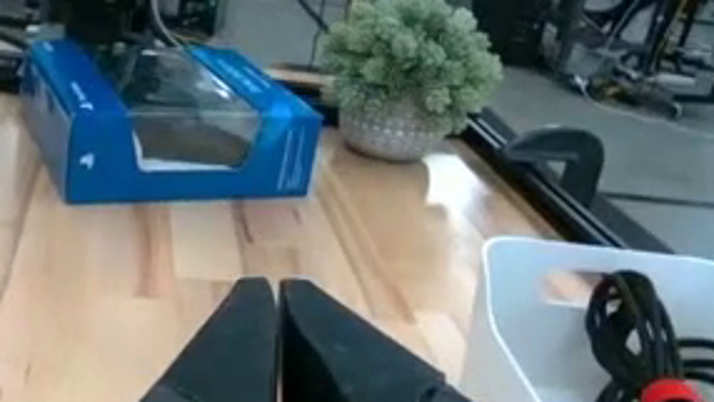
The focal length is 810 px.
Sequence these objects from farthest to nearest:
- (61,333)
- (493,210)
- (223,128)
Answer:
(493,210) > (223,128) > (61,333)

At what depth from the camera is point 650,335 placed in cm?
38.0

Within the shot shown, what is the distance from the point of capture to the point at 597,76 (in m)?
4.87

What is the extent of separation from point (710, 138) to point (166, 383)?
16.034ft

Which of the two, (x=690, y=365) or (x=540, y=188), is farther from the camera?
(x=540, y=188)

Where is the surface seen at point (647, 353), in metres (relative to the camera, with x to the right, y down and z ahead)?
(0.121, 0.064, 0.375)

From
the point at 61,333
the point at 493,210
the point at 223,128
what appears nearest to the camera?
the point at 61,333

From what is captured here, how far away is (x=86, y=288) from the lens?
437mm

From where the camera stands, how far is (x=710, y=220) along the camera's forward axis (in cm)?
341.1

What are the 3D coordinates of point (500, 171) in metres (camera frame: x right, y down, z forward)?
(0.120, -0.027, 0.736)

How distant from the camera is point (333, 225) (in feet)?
1.90

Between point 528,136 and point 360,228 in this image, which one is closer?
point 360,228

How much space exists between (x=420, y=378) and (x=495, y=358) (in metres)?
0.30

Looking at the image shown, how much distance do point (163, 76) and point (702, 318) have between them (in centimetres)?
38.6

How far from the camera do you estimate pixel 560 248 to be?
0.41m

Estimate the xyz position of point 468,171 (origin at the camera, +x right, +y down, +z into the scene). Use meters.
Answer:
(0.093, -0.027, 0.736)

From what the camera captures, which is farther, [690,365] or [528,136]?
[528,136]

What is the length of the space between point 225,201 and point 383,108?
169 millimetres

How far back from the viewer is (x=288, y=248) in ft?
1.75

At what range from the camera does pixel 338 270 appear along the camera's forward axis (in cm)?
51.9

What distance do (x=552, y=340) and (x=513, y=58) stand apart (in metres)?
4.79

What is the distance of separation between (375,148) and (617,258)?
30.9 centimetres

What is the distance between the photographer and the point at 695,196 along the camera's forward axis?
12.095 feet
